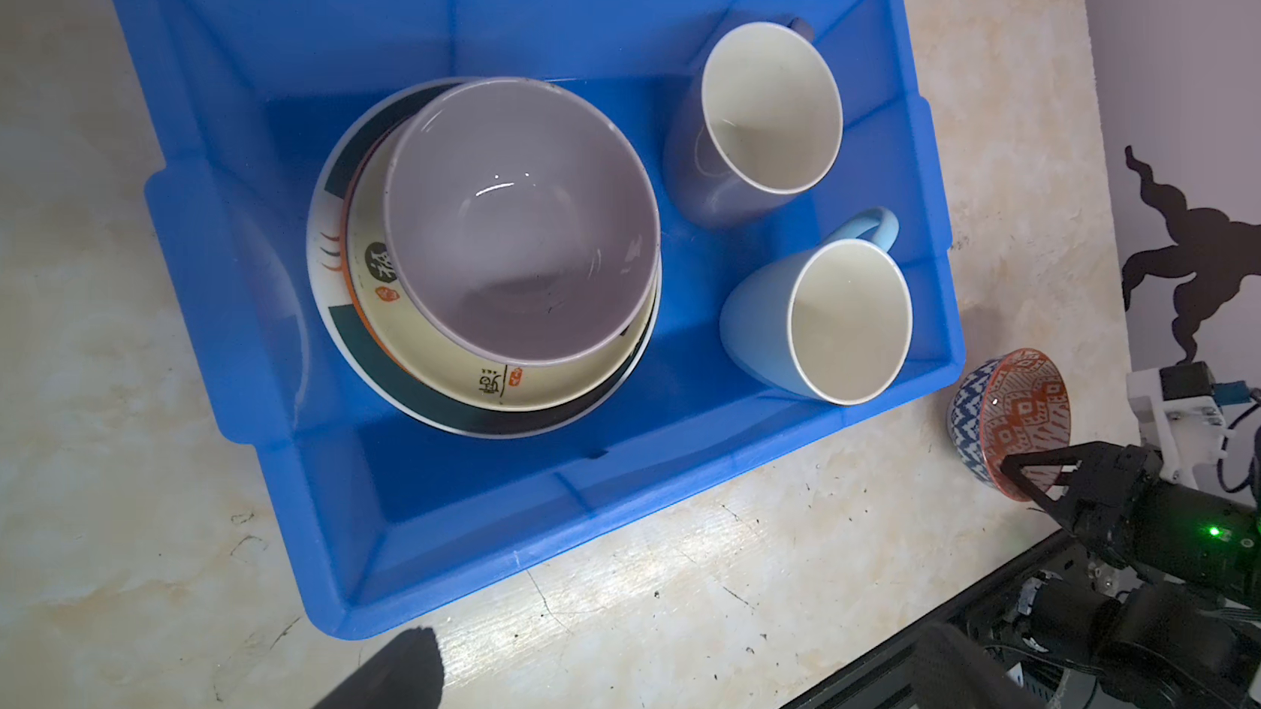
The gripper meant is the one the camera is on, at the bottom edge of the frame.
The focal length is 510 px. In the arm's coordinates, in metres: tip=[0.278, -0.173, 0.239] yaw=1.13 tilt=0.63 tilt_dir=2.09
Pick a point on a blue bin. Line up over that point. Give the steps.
Blue bin: pixel (201, 201)
Going straight down, the gripper lands at: (535, 506)
Gap right in the picture ≈ -0.116 m
Gap up in the picture ≈ 0.110 m
Picture right, in the arm's axes = (cos(yaw), sin(yaw)) = (cos(1.13), sin(1.13)) = (0.427, 0.904)
Picture up, in the arm's axes = (-sin(yaw), cos(yaw)) = (-0.904, 0.427)
Move = gap right × picture right + gap up × picture up = -0.116 × (0.427, 0.904) + 0.110 × (-0.904, 0.427) = (-0.149, -0.058) m
Goal = tip + move = (0.278, -0.173) + (-0.149, -0.058) = (0.129, -0.231) m
Distance to move = √((-0.149)² + (-0.058)²) = 0.160 m
Lined up before the move (within 0.02 m)? 0.160 ≥ 0.02, so no
